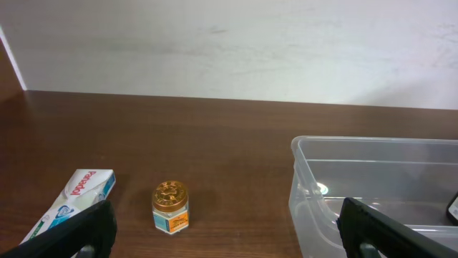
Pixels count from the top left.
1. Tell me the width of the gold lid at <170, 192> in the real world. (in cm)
I'd say 3.9 centimetres.
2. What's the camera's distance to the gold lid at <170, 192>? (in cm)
Maybe 26.2 centimetres.
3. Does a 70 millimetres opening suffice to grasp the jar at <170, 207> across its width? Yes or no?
yes
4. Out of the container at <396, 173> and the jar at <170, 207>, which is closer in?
The nearer one is the jar.
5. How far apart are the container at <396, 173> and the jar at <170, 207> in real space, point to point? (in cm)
Roughly 29.4 centimetres in a straight line.
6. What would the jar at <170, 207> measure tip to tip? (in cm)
Best guess, 6.0 centimetres.
